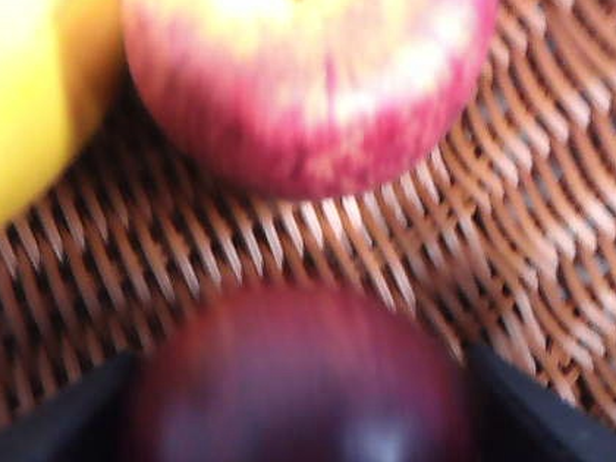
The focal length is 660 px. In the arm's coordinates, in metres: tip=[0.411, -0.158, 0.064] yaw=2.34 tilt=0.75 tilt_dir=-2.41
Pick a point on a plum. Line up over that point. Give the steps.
Plum: pixel (301, 427)
Going straight down, the gripper lands at: (309, 366)
Offset right in the picture ≈ -0.003 m
Offset up in the picture ≈ -0.013 m
Picture right, in the arm's axes = (cos(yaw), sin(yaw)) = (cos(2.34), sin(2.34)) = (-0.696, 0.718)
Picture up, in the arm's axes = (-sin(yaw), cos(yaw)) = (-0.718, -0.696)
Move = offset right * picture right + offset up * picture up = -0.003 * (-0.696, 0.718) + (-0.013) * (-0.718, -0.696) = (0.011, 0.007) m
New position = tip + move = (0.411, -0.158) + (0.011, 0.007) = (0.422, -0.151) m
Length of the move = sqrt(0.011^2 + 0.007^2) = 0.013 m
Lined up to begin with (within 0.02 m)? 0.013 < 0.02, so yes
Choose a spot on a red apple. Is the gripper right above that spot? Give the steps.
Red apple: pixel (308, 16)
Going straight down, the gripper lands at: (309, 366)
Offset right in the picture ≈ -0.001 m
Offset up in the picture ≈ 0.047 m
Picture right, in the arm's axes = (cos(yaw), sin(yaw)) = (cos(2.34), sin(2.34)) = (-0.696, 0.718)
Picture up, in the arm's axes = (-sin(yaw), cos(yaw)) = (-0.718, -0.696)
Move = offset right * picture right + offset up * picture up = -0.001 * (-0.696, 0.718) + 0.047 * (-0.718, -0.696) = (-0.033, -0.033) m
New position = tip + move = (0.411, -0.158) + (-0.033, -0.033) = (0.378, -0.191) m
Length of the move = sqrt((-0.033)^2 + (-0.033)^2) = 0.047 m
Lined up (within 0.02 m)? 0.047 >= 0.02, so no
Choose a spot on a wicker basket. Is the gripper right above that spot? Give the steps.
Wicker basket: pixel (587, 191)
Going straight down, the gripper lands at: (309, 366)
Offset right in the picture ≈ 0.056 m
Offset up in the picture ≈ 0.035 m
Picture right, in the arm's axes = (cos(yaw), sin(yaw)) = (cos(2.34), sin(2.34)) = (-0.696, 0.718)
Picture up, in the arm's axes = (-sin(yaw), cos(yaw)) = (-0.718, -0.696)
Move = offset right * picture right + offset up * picture up = 0.056 * (-0.696, 0.718) + 0.035 * (-0.718, -0.696) = (-0.064, 0.016) m
New position = tip + move = (0.411, -0.158) + (-0.064, 0.016) = (0.347, -0.142) m
Length of the move = sqrt((-0.064)^2 + 0.016^2) = 0.066 m
Lined up (within 0.02 m)? 0.066 >= 0.02, so no
